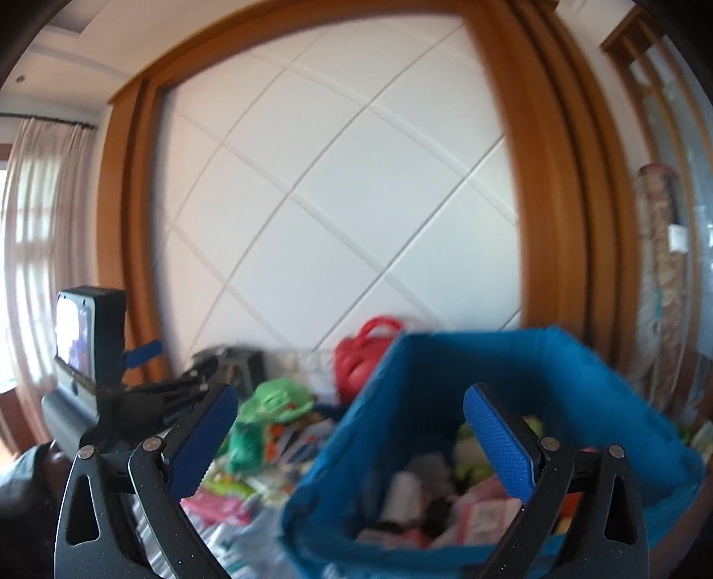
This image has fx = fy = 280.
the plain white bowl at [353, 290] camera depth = plain white bowl not visible
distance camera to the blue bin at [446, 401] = 640 mm
